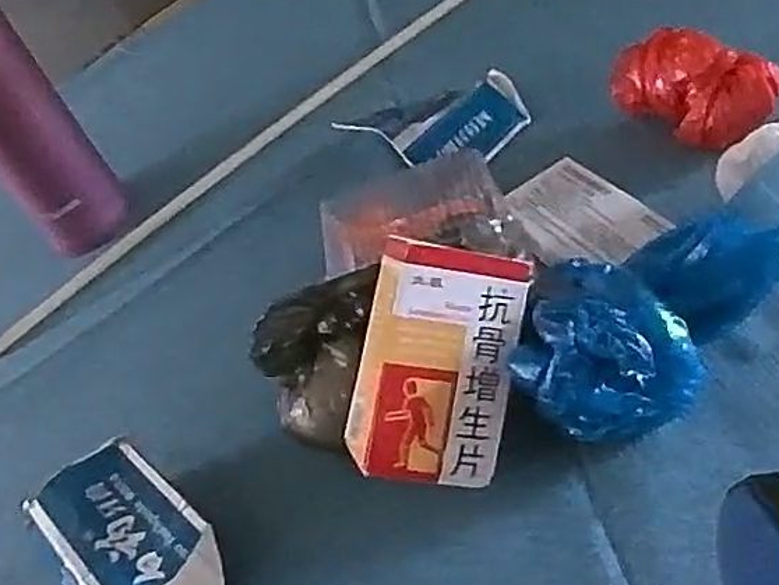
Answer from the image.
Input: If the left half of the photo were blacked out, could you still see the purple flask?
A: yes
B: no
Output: B
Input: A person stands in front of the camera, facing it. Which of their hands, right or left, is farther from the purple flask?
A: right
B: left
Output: B
